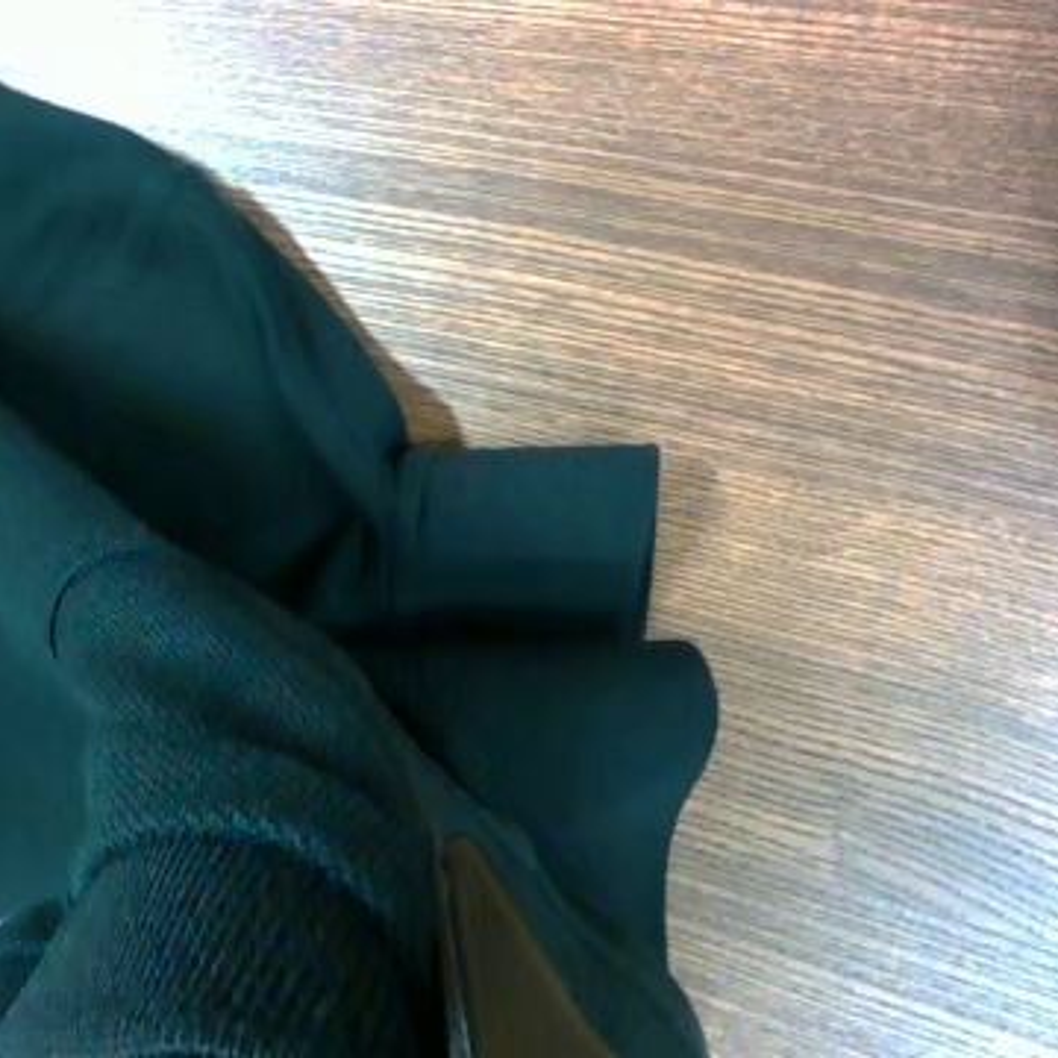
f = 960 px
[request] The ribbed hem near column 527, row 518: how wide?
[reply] 2.6 inches
